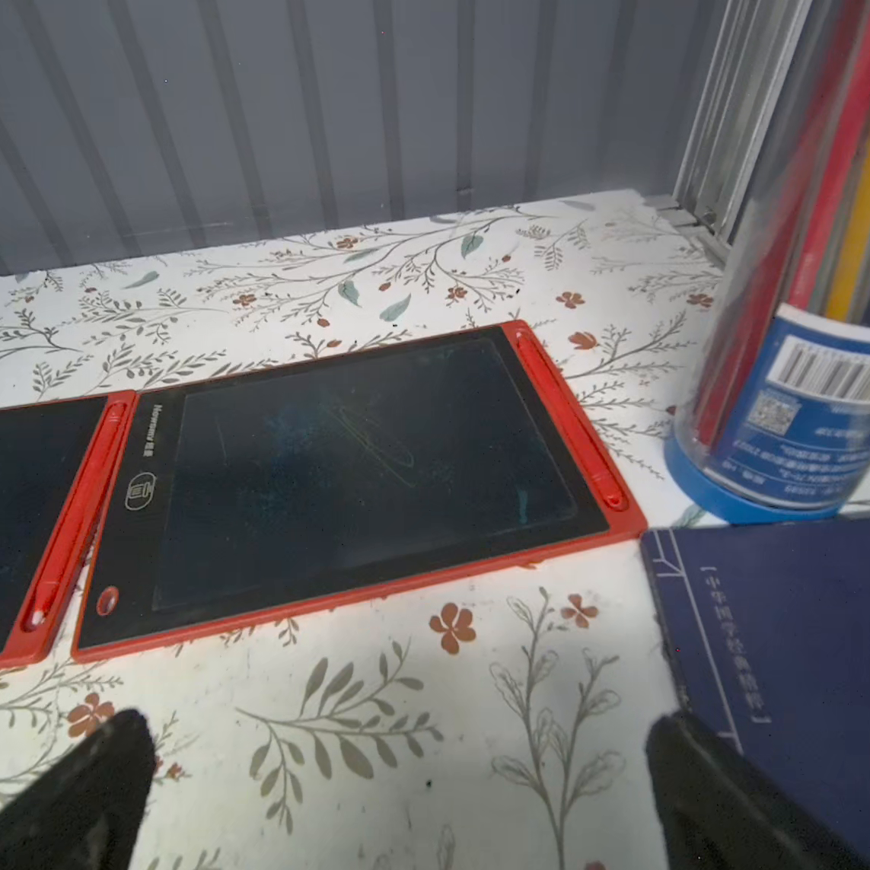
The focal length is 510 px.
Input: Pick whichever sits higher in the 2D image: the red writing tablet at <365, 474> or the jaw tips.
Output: The red writing tablet at <365, 474>
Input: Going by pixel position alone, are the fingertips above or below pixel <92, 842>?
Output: Above
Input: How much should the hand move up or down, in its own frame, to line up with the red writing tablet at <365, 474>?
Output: Down by 2.1cm
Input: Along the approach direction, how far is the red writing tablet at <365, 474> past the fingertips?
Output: 13.2cm
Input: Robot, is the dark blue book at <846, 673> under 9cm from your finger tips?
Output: No
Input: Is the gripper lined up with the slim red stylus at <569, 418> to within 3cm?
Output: No
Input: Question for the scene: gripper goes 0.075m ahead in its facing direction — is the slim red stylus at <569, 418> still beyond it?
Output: Yes
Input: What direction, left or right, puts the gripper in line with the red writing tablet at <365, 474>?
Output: Left
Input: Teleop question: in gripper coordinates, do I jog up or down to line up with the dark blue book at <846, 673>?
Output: Down
